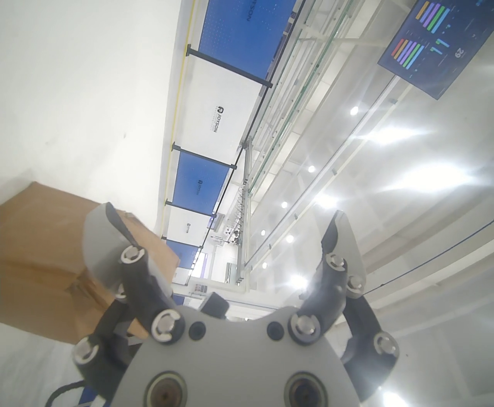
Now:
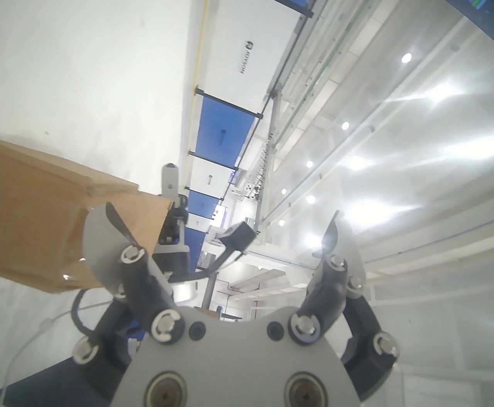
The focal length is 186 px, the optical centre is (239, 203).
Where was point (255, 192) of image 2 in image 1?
[235, 236]
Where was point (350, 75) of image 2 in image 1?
[309, 127]
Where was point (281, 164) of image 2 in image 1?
[258, 207]
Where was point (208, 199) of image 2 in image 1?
[187, 248]
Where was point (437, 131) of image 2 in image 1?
[391, 169]
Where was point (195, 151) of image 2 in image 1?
[172, 201]
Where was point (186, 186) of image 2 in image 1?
[163, 236]
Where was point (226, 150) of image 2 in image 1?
[204, 197]
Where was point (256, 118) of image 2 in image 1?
[230, 169]
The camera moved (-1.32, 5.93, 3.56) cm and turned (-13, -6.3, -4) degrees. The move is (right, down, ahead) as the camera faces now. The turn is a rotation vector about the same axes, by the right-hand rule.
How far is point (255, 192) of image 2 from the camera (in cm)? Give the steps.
In image 1: (235, 236)
Lens distortion: small
Without the rotation = (235, 236) rotated by (13, 6.3, 4) degrees = (255, 194)
Disparity in y = 194 - 192 = 2 px, too small to triangulate
Estimated depth ≈ 707.8 cm
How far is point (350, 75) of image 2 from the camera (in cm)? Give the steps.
In image 1: (309, 127)
Lens distortion: too large to triangulate
Estimated depth ≈ 448.8 cm
